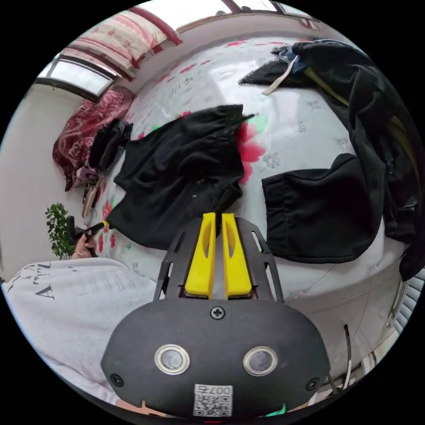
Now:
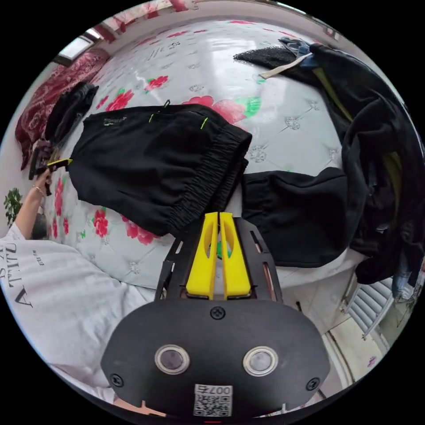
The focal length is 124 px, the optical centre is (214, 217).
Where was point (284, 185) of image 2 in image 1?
[300, 181]
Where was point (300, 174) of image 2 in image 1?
[314, 169]
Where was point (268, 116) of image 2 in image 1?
[276, 127]
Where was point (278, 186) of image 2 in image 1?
[294, 182]
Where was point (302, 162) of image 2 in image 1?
[314, 158]
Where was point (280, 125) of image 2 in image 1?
[288, 132]
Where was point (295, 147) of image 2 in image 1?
[305, 146]
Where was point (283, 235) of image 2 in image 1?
[309, 229]
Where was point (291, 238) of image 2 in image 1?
[318, 232]
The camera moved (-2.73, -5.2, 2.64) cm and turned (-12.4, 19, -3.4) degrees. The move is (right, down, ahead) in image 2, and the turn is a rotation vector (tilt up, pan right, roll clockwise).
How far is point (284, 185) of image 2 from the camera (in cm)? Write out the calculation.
In image 1: (300, 181)
Lens distortion: too large to triangulate
Depth by eye ≈ 20.5 cm
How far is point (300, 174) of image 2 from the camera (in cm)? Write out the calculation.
In image 1: (314, 169)
Lens distortion: too large to triangulate
Depth by eye ≈ 20.9 cm
